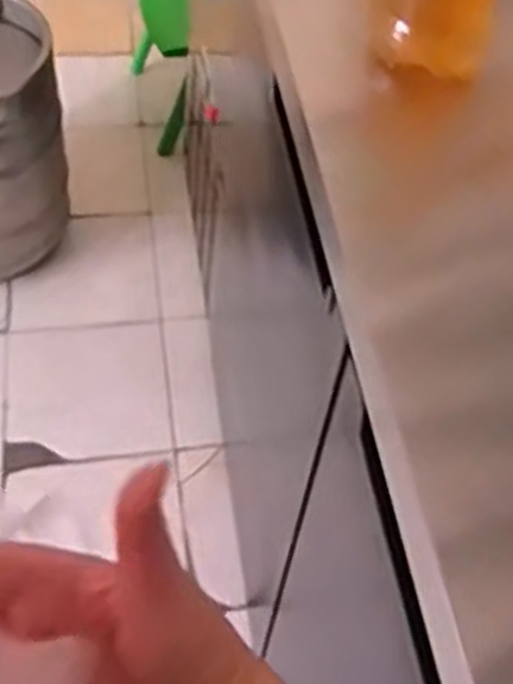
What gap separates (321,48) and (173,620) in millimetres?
1088

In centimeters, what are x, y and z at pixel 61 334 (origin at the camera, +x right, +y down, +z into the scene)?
(-41.3, -2.0, 196.8)

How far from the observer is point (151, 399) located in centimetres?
190.7

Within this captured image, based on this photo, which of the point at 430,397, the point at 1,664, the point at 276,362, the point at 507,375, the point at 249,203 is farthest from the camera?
the point at 249,203

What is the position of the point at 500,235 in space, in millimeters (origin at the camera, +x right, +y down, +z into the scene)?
(372, -161, 1359)

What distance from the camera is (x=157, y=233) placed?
2.189 metres

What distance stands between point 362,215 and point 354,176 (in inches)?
2.49

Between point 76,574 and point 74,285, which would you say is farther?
point 74,285

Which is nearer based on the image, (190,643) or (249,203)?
(190,643)

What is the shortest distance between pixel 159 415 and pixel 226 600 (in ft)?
1.394

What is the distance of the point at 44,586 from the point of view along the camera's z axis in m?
0.404

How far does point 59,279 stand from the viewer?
202.5cm

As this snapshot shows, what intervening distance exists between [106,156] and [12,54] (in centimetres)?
61.2

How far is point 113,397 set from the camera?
6.290 feet

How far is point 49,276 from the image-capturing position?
203.5cm

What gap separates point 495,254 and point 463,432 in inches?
13.81

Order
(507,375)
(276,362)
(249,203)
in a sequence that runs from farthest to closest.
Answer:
(249,203) → (276,362) → (507,375)

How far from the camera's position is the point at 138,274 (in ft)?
6.781

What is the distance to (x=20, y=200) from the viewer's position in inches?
71.90

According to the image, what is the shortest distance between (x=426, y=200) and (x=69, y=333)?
92.2 centimetres

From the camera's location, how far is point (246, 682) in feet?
1.317

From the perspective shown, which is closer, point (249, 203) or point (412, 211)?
point (412, 211)

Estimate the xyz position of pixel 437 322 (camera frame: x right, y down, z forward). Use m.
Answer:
(0.252, -0.028, 1.258)
